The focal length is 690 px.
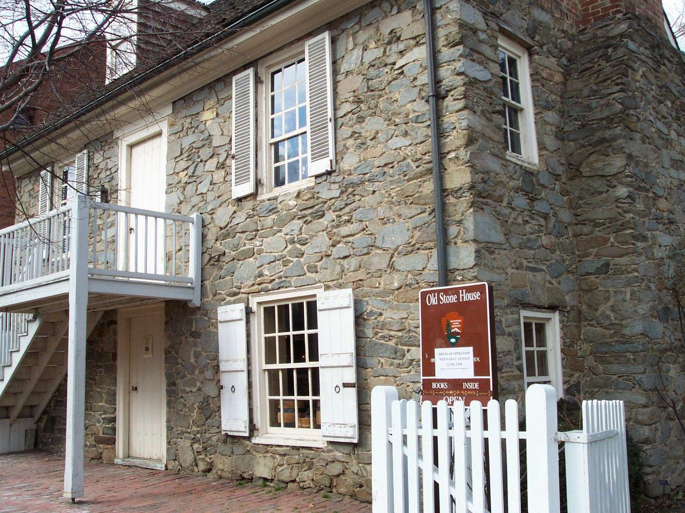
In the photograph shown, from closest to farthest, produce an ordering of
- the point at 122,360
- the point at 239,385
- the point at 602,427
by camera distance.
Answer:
1. the point at 602,427
2. the point at 239,385
3. the point at 122,360

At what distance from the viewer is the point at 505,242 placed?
6.67 metres

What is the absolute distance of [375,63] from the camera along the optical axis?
7.16 m

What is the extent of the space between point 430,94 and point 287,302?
2.81 metres

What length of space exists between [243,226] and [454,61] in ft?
10.4

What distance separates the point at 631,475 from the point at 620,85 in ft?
13.7

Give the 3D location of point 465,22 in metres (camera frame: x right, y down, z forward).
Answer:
(1.19, -2.27, 6.69)

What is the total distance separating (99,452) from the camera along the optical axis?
32.6ft

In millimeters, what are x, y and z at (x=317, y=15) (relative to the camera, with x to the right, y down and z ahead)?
(-275, -2658, 7578)

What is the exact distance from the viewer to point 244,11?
7982mm

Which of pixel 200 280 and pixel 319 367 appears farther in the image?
pixel 200 280

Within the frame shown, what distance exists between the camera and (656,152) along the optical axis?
8023mm

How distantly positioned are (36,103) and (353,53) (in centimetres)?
1335

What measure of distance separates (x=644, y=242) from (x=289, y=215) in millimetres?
3864

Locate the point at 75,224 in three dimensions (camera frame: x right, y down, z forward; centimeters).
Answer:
(-288, -35, 735)

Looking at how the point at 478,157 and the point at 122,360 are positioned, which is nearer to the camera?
the point at 478,157

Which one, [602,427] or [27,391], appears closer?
[602,427]

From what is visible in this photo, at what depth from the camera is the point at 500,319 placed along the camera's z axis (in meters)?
6.46

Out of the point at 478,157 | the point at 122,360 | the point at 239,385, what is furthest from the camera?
the point at 122,360

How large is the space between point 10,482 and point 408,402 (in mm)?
6204

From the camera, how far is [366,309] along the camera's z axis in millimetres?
6879

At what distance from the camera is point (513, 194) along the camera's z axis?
694 cm

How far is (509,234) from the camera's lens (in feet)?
22.2
